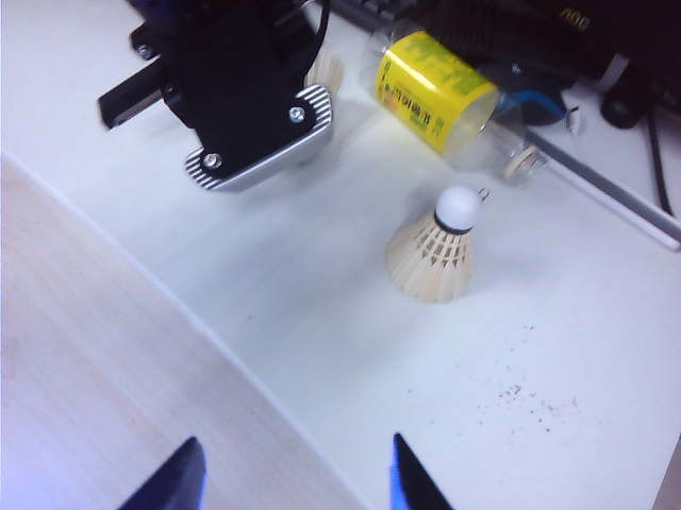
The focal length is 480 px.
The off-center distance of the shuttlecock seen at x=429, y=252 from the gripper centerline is six centimetres right.
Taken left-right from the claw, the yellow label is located six centimetres right.
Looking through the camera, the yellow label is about thirty-eight centimetres away.
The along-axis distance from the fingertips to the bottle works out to thirty-one centimetres.
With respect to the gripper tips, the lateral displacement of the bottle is eight centimetres right.
